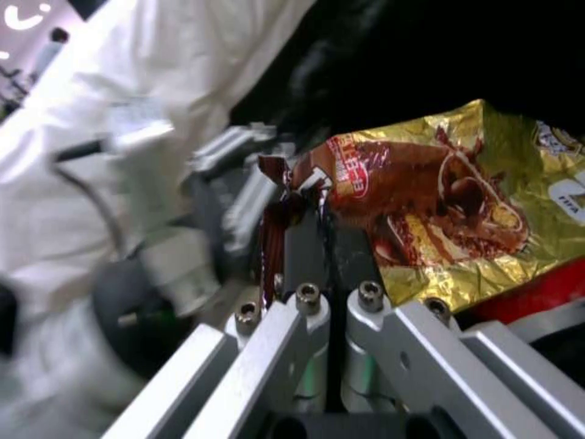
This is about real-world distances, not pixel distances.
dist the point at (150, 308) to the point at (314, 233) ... 12.4 cm
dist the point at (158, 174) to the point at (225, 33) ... 49.6 cm
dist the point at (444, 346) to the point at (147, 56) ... 61.1 cm
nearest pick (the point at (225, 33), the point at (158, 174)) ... The point at (158, 174)
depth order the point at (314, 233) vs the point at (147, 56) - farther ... The point at (147, 56)
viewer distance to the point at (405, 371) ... 7.6 cm
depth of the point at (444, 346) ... 6.8 cm
